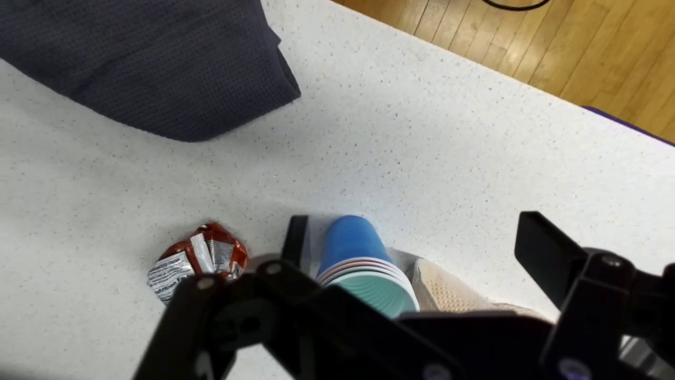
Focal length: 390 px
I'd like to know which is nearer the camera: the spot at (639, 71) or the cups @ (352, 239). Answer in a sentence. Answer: The nearer one is the cups @ (352, 239).
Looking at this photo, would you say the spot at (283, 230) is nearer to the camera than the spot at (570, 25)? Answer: Yep.
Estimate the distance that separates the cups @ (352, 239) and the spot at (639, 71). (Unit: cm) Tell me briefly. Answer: Straight line: 141.2 cm.
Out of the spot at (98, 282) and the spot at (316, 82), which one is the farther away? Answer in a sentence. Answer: The spot at (98, 282) is further away.
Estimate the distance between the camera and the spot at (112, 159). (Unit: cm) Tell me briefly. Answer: About 39.9 cm.
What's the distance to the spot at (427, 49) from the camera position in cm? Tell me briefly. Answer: About 36.6 cm from the camera.
